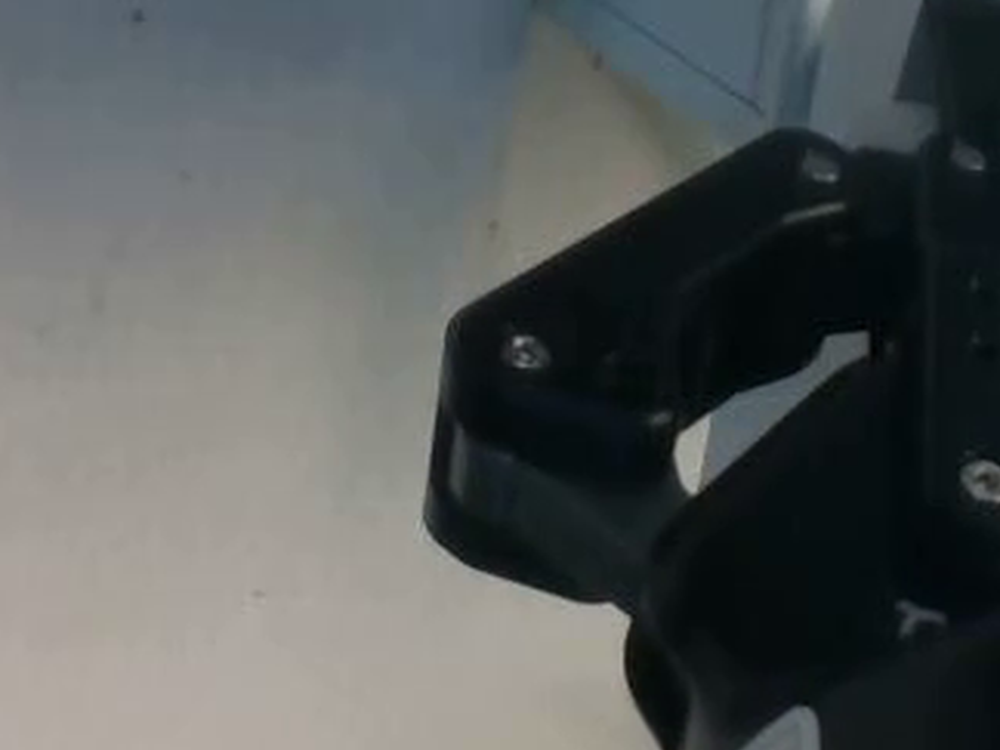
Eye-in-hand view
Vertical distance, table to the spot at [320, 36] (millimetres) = 0
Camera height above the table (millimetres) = 406
